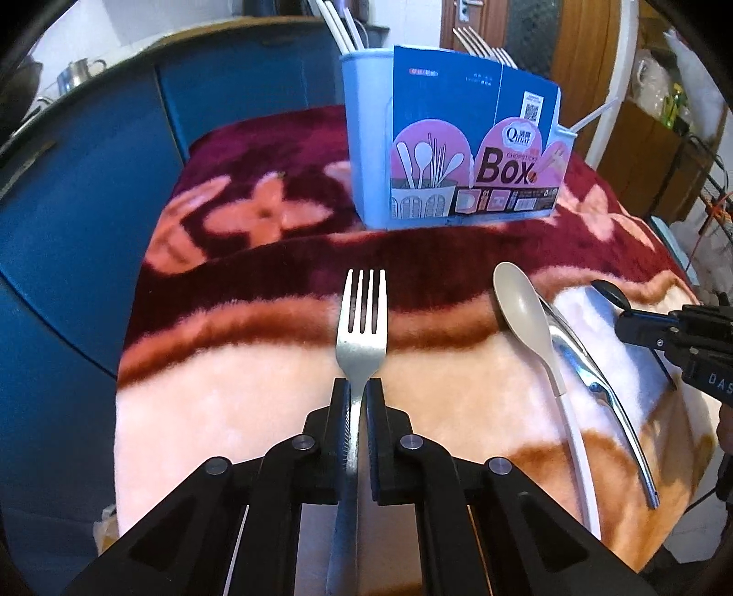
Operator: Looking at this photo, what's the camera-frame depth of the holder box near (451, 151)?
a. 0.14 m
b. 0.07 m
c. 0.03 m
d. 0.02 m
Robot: a.
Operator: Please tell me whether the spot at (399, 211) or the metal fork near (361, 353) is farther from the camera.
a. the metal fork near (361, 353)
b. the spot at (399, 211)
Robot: b.
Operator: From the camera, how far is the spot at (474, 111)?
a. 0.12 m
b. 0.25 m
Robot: a.
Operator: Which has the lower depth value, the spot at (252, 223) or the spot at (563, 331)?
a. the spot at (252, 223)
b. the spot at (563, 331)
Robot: b.
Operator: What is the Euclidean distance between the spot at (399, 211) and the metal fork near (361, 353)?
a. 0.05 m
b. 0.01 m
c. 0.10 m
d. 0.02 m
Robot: c.
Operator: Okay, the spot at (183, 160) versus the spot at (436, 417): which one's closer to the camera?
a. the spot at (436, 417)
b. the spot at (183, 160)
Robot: a.
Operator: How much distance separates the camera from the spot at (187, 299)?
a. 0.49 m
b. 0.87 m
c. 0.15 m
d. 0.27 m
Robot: c.
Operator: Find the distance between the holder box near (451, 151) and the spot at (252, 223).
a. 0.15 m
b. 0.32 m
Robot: a.
